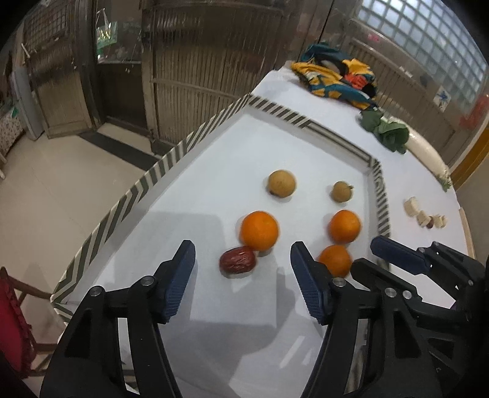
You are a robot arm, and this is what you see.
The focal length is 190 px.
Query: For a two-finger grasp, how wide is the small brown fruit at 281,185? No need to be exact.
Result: 28mm
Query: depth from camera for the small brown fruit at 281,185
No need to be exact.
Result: 176mm
